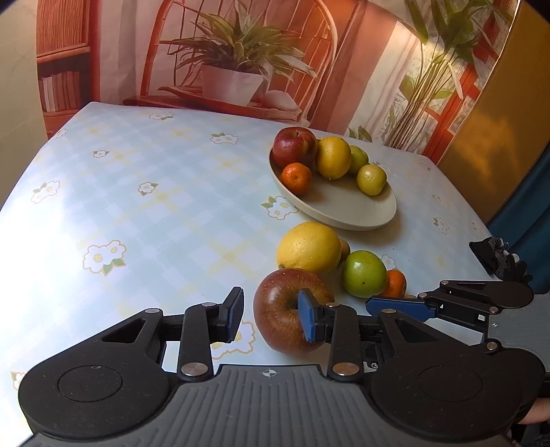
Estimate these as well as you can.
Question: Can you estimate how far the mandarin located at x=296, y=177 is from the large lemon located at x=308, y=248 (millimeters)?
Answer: About 123mm

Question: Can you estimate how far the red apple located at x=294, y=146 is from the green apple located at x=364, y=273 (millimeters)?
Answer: About 183mm

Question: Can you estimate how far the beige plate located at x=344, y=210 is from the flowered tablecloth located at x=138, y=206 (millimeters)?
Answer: About 258mm

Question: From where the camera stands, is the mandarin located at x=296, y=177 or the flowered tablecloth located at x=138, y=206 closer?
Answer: The flowered tablecloth

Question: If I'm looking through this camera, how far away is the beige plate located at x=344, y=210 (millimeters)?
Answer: About 336mm

